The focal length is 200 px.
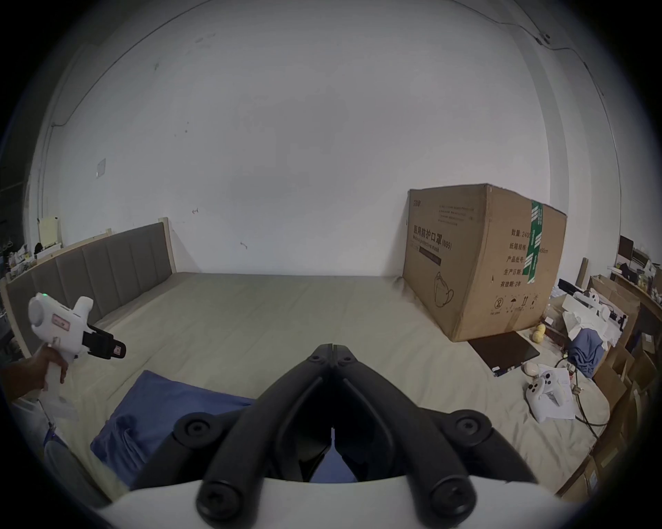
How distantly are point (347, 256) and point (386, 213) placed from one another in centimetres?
31.5

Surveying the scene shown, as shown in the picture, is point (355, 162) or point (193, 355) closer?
point (193, 355)

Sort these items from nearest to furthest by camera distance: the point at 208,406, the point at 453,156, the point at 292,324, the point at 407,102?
the point at 208,406, the point at 292,324, the point at 407,102, the point at 453,156

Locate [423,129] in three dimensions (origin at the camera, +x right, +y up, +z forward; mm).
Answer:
(511, 747, 836)

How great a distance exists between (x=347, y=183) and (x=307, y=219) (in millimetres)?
281

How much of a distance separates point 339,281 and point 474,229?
0.685 meters

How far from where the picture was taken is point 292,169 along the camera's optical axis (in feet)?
3.073

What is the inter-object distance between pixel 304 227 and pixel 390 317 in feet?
2.079

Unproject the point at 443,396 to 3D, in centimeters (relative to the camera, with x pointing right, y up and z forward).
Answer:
(26.5, -30.7, 34.1)

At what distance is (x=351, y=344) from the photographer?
547 mm

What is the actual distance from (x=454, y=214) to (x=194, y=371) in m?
0.908

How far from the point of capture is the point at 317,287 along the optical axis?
0.931 m

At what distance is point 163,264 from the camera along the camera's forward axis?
96.9 centimetres

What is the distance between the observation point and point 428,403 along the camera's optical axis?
33.2 cm

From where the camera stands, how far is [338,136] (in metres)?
0.877

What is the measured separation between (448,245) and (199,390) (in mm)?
855

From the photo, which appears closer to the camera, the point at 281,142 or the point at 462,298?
the point at 462,298

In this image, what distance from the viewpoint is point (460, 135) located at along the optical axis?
820mm

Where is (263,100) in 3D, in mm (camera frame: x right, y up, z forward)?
(-373, 918, 799)

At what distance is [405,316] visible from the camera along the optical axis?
68.8 centimetres

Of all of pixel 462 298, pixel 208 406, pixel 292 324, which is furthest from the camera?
pixel 292 324

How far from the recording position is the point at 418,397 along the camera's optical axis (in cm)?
35.1

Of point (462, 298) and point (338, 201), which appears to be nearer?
point (462, 298)
